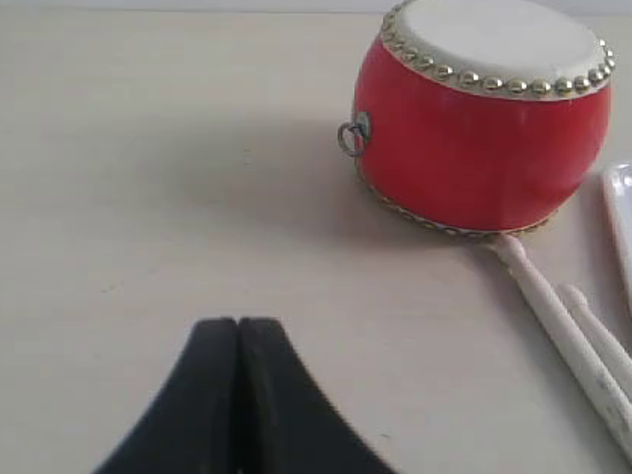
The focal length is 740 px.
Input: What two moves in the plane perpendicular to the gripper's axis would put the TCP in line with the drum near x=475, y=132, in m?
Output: 0.122m right, then 0.039m down.
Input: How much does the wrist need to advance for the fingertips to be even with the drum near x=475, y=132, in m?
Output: 0.257m.
